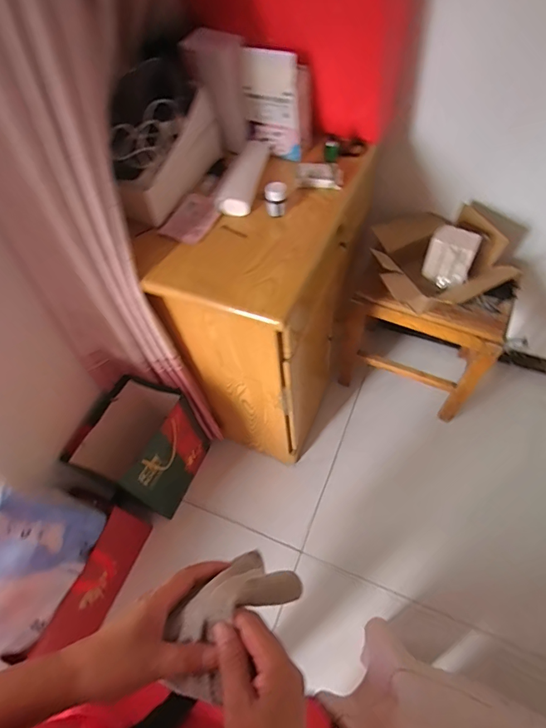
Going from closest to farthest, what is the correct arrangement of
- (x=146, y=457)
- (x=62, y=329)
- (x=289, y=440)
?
(x=62, y=329), (x=146, y=457), (x=289, y=440)

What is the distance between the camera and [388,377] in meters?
1.31

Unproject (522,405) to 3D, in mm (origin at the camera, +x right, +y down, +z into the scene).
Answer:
(760, 127, 1321)

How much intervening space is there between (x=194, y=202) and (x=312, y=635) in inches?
38.97

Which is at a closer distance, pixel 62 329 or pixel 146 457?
pixel 62 329

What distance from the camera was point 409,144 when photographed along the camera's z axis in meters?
0.93

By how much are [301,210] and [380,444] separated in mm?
792

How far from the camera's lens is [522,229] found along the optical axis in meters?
0.97

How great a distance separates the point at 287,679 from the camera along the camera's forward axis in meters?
0.29

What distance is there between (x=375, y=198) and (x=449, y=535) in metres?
0.91

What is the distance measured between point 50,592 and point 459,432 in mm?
1138

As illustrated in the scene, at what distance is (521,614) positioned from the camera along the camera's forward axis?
108.3 cm

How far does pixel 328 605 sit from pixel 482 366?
68.2 centimetres

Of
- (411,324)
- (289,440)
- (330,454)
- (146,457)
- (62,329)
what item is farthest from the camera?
(330,454)

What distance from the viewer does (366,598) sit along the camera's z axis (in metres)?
1.06

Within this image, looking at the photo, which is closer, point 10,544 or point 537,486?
point 10,544

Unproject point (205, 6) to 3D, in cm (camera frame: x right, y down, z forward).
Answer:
(-11.3, -59.8, 72.6)

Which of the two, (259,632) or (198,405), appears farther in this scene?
(198,405)

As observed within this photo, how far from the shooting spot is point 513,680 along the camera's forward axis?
1.00 m

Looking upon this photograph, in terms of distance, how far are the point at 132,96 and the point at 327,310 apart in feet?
1.94

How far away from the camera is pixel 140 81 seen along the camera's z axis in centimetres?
65.5

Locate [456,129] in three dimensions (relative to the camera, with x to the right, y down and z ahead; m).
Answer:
(0.381, -0.486, 0.899)

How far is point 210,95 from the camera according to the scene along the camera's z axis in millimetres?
709
